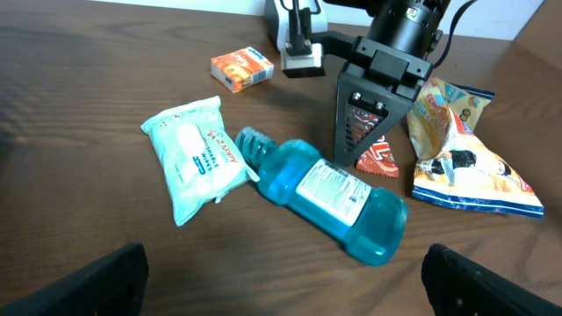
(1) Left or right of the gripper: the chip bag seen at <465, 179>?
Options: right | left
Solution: right
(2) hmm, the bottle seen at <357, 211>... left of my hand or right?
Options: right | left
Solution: right
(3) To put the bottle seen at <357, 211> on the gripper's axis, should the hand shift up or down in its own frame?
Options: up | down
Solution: down
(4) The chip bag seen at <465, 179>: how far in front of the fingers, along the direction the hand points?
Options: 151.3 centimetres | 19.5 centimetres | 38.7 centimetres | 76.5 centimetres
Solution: 19.5 centimetres
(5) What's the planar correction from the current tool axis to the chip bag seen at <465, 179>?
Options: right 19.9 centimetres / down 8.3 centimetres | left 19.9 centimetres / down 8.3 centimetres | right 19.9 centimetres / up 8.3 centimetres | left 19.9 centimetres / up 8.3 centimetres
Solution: right 19.9 centimetres / down 8.3 centimetres
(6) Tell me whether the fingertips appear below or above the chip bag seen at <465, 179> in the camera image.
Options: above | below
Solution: below
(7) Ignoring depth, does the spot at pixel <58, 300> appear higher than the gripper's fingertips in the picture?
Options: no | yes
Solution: no
